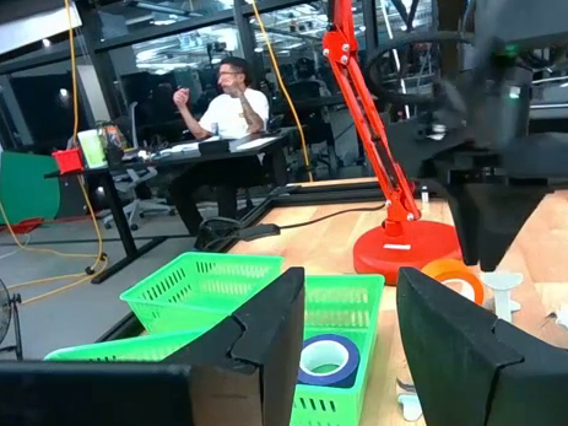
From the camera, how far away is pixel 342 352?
1.112 feet

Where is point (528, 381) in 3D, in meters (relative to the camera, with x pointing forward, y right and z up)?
(0.047, 0.030, -0.021)

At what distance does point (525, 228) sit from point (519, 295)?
7.24 inches

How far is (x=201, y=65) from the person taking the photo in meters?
3.649

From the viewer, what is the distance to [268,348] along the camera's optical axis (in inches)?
2.63

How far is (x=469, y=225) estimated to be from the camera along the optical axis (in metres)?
0.318

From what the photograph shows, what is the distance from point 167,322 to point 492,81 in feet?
1.252

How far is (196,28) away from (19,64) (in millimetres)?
1669

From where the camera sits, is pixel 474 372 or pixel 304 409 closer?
pixel 474 372

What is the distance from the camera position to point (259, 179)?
2.250 m

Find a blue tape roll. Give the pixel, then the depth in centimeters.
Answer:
(328, 356), 34.7 centimeters

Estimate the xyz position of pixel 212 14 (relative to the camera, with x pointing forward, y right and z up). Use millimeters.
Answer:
(3544, -622, 1751)

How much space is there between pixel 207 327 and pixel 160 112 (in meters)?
3.596

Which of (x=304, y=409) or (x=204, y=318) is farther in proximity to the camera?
(x=204, y=318)

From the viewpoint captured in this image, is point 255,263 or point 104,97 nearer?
point 255,263

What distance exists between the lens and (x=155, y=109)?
3698mm

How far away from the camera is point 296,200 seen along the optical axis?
0.864 metres

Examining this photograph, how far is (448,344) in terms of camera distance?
6.8cm
